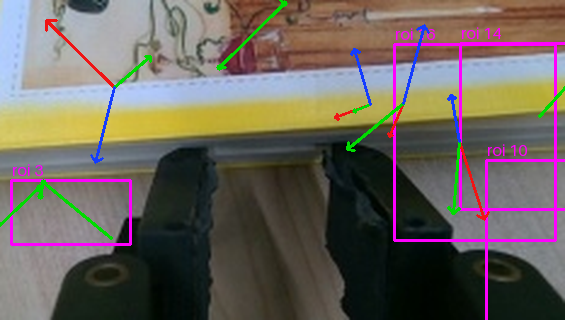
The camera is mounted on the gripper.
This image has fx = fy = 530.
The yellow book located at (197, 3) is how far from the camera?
about 109 mm
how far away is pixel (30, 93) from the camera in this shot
about 86 mm
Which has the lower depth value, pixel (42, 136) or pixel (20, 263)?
pixel (42, 136)
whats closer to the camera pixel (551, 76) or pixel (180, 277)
pixel (180, 277)
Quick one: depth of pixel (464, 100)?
about 104 mm
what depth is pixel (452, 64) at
about 100 mm
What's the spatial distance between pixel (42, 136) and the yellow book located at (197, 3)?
about 44 mm
